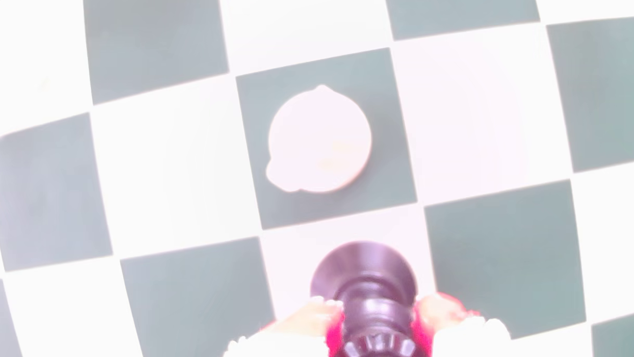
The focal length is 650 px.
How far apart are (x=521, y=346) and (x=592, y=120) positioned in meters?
0.058

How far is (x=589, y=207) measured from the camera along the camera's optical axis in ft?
0.472

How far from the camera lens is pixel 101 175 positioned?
0.150 metres

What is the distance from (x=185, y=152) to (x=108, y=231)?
0.093 feet

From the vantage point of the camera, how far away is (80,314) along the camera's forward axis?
15.2cm

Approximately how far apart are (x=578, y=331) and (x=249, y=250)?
8.3 centimetres

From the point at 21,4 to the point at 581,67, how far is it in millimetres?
146

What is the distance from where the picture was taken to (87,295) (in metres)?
0.152

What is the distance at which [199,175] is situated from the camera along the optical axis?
0.149 metres

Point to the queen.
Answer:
(376, 323)

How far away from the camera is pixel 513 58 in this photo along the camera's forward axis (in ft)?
0.471

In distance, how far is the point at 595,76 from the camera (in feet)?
0.467

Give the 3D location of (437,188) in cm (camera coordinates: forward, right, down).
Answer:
(14.6, 2.7, 0.2)

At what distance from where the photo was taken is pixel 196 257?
0.150 metres

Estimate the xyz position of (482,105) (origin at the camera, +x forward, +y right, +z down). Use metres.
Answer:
(0.144, 0.038, -0.017)
